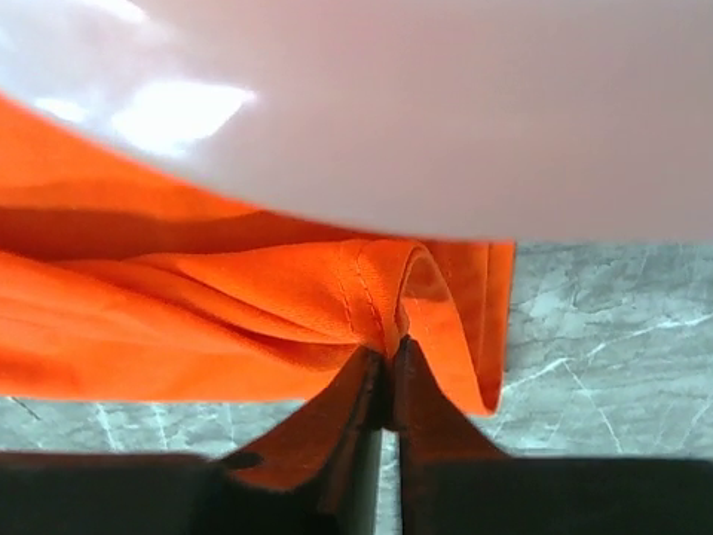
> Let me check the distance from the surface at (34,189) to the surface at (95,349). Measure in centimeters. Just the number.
7.1
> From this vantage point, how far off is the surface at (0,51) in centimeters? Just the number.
15.4
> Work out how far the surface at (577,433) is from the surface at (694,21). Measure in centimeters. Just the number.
16.4
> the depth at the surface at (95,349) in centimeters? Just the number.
23.3
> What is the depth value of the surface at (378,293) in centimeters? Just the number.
14.2
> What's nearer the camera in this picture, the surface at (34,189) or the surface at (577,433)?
surface at (34,189)
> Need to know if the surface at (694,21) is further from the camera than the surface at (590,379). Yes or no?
No
